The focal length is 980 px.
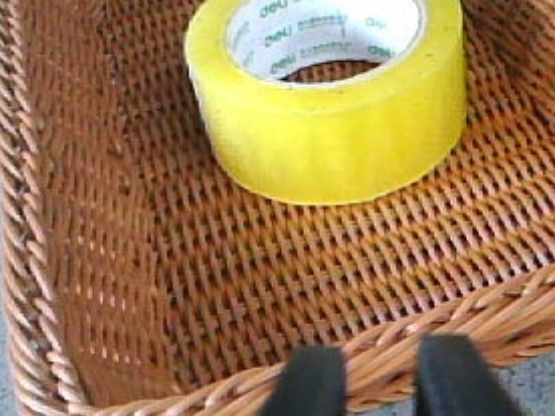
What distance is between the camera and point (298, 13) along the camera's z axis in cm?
42.8

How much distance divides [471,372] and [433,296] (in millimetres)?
247

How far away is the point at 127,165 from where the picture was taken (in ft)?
1.38

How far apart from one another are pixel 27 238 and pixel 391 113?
13.1 centimetres

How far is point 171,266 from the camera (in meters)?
0.38

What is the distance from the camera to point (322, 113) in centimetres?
35.3

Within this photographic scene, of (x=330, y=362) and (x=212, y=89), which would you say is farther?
(x=212, y=89)

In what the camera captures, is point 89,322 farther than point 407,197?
No

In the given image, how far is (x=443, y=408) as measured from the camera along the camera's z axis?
93 mm

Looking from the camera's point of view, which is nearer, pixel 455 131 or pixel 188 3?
pixel 455 131

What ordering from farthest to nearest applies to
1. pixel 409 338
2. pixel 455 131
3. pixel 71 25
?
1. pixel 71 25
2. pixel 455 131
3. pixel 409 338

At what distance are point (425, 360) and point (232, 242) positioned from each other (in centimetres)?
28.1

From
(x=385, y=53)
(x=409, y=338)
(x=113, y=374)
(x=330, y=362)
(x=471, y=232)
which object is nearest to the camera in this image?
(x=330, y=362)

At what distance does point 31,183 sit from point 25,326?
6.3cm

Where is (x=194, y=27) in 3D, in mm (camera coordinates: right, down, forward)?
(-33, -73, 400)

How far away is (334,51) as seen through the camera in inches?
17.49

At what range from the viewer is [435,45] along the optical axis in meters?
0.37

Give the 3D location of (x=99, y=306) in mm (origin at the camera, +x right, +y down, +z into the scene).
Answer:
(-57, 32, 334)

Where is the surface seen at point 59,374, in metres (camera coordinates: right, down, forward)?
(-0.058, 0.045, 0.282)

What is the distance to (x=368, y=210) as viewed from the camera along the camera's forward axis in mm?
380

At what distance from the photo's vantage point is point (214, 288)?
1.214 feet

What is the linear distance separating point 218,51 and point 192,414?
0.17 meters

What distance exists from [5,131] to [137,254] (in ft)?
0.21
